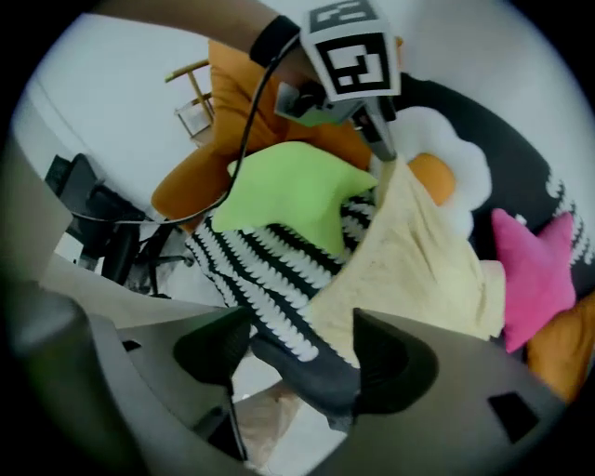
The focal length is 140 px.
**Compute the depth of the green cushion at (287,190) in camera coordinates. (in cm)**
26.5 cm.

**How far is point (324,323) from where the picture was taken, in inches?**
9.5 in.

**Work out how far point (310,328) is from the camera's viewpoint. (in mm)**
245 mm.

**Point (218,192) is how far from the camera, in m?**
0.440 m.

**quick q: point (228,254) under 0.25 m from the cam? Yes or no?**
No.

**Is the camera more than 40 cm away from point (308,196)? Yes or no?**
No.

